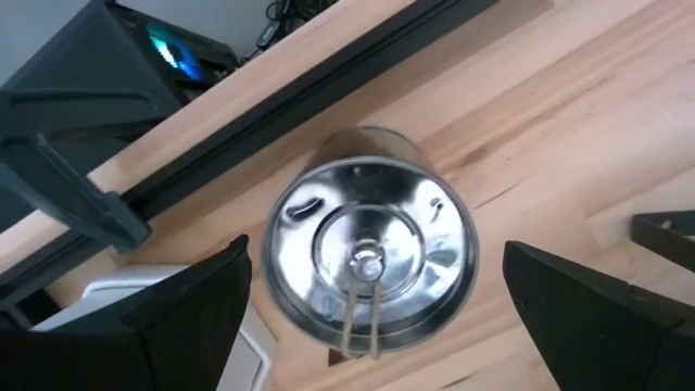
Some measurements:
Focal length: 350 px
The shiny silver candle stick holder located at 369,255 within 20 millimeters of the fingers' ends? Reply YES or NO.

YES.

